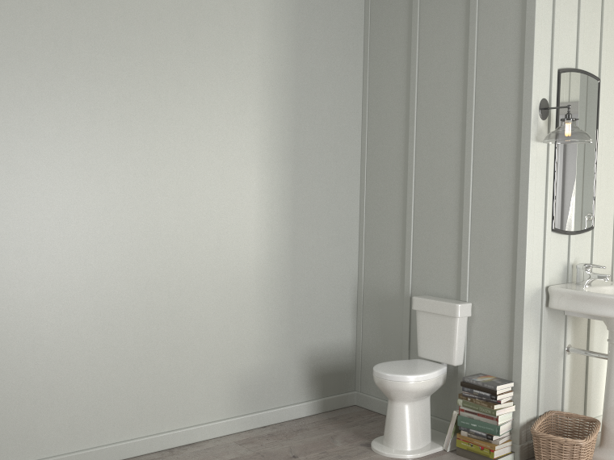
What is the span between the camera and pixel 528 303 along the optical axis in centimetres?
372

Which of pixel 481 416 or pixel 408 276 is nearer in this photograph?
pixel 481 416

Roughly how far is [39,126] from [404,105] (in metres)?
2.12

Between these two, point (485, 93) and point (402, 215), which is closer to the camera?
point (485, 93)

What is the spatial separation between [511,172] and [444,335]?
37.1 inches

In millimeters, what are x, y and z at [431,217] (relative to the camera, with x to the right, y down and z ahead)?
(710, -71, 4138)

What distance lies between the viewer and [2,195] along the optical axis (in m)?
3.08

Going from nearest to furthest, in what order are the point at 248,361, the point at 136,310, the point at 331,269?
1. the point at 136,310
2. the point at 248,361
3. the point at 331,269

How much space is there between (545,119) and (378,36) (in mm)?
1205

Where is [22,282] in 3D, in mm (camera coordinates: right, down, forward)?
(-1293, 237, 3164)

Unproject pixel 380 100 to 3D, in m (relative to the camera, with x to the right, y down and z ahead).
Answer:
(0.45, -0.80, 4.42)

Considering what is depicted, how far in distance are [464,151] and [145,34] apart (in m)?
1.80

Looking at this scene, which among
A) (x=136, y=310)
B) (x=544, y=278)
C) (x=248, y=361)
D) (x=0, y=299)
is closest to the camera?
(x=0, y=299)

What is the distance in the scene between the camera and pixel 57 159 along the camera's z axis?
3242mm

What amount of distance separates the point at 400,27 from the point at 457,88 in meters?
0.59

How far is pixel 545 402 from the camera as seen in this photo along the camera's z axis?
153 inches

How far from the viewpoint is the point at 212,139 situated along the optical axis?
3796mm

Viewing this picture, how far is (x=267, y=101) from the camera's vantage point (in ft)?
13.2

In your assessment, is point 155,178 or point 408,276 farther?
point 408,276

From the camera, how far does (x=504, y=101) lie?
377cm

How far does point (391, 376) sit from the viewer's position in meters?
3.71

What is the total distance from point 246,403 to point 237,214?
1.08 meters

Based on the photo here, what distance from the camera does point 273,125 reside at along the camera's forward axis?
160 inches
